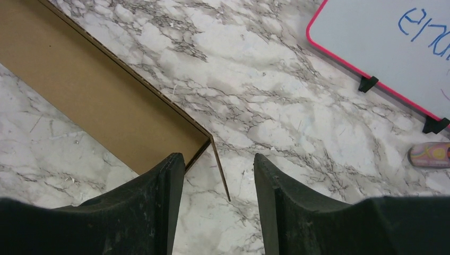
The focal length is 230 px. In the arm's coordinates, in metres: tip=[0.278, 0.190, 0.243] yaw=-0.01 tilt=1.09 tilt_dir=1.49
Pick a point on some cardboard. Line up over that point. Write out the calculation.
Cardboard: pixel (52, 54)
Going straight down, the gripper lands at: (204, 170)
Gap right in the image ~ -0.137 m
Gap up in the image ~ 0.088 m
Image right, in the arm's axes = (cos(yaw), sin(yaw)) = (cos(-0.01), sin(-0.01)) = (1.000, -0.010)
Image up, in the arm's axes = (-sin(yaw), cos(yaw)) = (0.010, 1.000)
Move = gap right * image right + gap up * image up = -0.137 * (1.000, -0.010) + 0.088 * (0.010, 1.000) = (-0.136, 0.089) m
Target = tip + move = (0.278, 0.190) + (-0.136, 0.089) = (0.142, 0.279) m
Distance to move = sqrt((-0.136)**2 + 0.089**2) = 0.163 m
Lined up already (within 0.02 m)? 0.163 >= 0.02, so no
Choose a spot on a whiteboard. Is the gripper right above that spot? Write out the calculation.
Whiteboard: pixel (384, 36)
Going straight down, the gripper lands at: (204, 170)
Gap right in the image ~ 0.289 m
Gap up in the image ~ 0.213 m
Image right, in the arm's axes = (cos(yaw), sin(yaw)) = (cos(-0.01), sin(-0.01)) = (1.000, -0.010)
Image up, in the arm's axes = (-sin(yaw), cos(yaw)) = (0.010, 1.000)
Move = gap right * image right + gap up * image up = 0.289 * (1.000, -0.010) + 0.213 * (0.010, 1.000) = (0.291, 0.210) m
Target = tip + move = (0.278, 0.190) + (0.291, 0.210) = (0.569, 0.400) m
Distance to move = sqrt(0.291**2 + 0.210**2) = 0.359 m
Lined up (within 0.02 m)? 0.359 >= 0.02, so no
